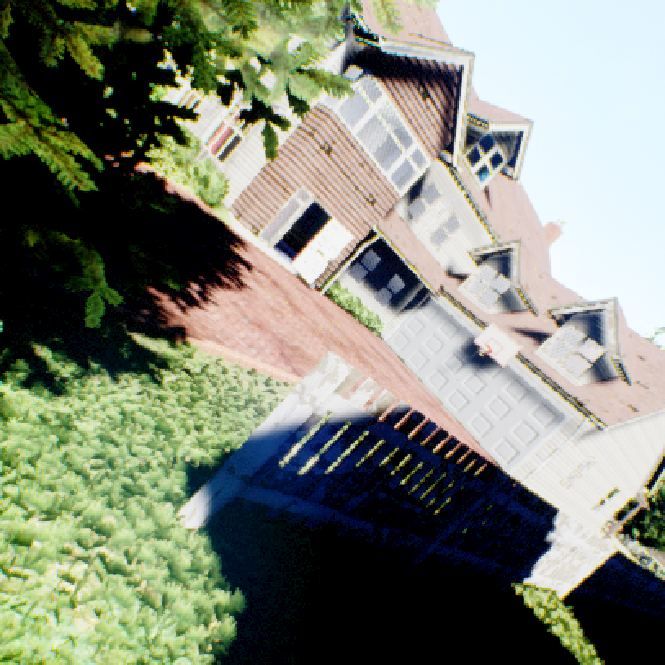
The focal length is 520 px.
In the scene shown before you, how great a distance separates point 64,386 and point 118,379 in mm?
1303

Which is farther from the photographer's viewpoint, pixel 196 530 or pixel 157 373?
pixel 157 373

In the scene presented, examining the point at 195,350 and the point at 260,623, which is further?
the point at 195,350

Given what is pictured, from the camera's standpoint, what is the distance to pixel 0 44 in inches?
93.0

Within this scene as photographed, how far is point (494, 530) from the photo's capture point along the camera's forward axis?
5629 millimetres

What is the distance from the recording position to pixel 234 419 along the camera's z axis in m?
6.37

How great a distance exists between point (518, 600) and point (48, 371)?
6.55 m

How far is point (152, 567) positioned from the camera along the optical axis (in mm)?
2724

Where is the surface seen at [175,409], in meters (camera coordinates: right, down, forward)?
(-1.71, 0.87, 5.80)

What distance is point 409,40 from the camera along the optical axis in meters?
17.6

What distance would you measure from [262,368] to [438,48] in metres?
13.3

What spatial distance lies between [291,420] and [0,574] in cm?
153

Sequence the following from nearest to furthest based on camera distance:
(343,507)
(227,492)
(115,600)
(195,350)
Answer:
1. (115,600)
2. (227,492)
3. (343,507)
4. (195,350)

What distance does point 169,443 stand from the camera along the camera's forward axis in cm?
397

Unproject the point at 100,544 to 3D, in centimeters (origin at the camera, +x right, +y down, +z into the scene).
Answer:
(-117, 108, 261)

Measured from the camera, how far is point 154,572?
2.62 metres

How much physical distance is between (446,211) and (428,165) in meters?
3.44

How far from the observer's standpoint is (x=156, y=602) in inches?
95.8

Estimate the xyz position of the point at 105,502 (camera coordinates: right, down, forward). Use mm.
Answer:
(-1287, 979, 2975)

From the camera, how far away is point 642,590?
1269 cm

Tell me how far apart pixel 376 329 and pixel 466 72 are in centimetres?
1034

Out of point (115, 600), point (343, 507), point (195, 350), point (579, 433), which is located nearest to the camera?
point (115, 600)

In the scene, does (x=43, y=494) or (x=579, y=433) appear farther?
(x=579, y=433)
